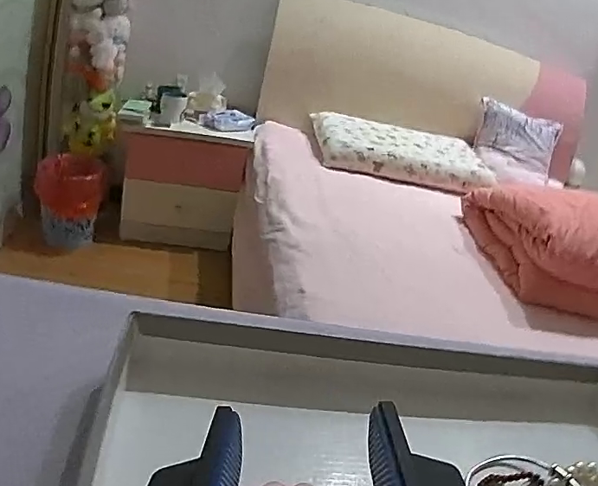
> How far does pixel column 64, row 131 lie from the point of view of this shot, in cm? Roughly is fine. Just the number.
190
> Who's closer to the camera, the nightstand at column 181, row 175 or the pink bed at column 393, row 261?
pink bed
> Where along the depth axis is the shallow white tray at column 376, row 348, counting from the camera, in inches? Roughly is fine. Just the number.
12
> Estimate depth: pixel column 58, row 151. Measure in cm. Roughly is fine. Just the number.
198
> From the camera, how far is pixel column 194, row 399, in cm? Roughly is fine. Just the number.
27
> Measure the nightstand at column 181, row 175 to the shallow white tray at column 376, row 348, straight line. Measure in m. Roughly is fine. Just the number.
1.66
